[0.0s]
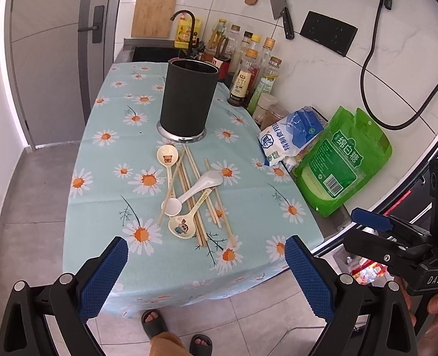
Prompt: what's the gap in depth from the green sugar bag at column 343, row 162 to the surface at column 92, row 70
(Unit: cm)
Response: around 66.7 centimetres

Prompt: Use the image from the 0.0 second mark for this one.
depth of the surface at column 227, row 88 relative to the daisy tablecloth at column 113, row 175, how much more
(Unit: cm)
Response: around 39.4 centimetres

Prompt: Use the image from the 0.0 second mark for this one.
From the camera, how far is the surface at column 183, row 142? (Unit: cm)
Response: around 42.3 centimetres

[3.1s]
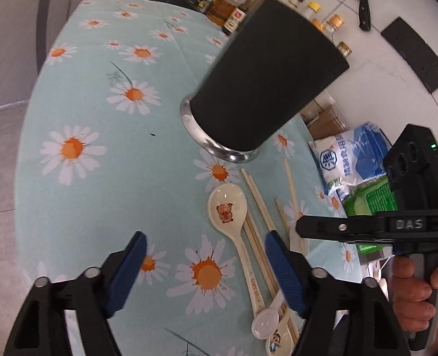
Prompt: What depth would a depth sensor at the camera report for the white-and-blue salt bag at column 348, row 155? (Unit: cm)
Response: around 31.5 centimetres

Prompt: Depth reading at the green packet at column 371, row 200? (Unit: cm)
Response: around 29.7 centimetres

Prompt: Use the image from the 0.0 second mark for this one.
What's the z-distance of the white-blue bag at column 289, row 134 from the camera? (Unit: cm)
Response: around 45.1 centimetres

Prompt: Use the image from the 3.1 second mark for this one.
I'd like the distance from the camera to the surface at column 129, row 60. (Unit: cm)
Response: around 21.7 centimetres

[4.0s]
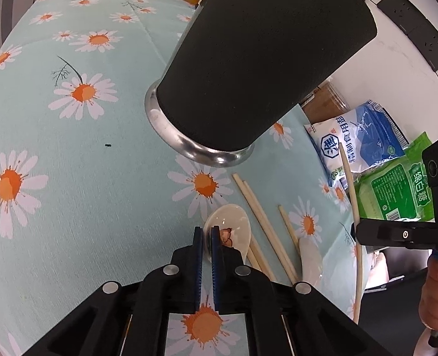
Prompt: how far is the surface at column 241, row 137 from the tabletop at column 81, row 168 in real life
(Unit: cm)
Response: around 12.0 centimetres

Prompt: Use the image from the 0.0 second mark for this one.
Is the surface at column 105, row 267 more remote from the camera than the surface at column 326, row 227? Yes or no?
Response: no

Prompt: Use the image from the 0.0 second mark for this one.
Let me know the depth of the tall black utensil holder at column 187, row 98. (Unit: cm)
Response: around 35.2 centimetres

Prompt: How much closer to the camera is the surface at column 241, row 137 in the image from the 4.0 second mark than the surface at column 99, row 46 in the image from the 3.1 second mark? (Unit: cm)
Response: 5.0 centimetres

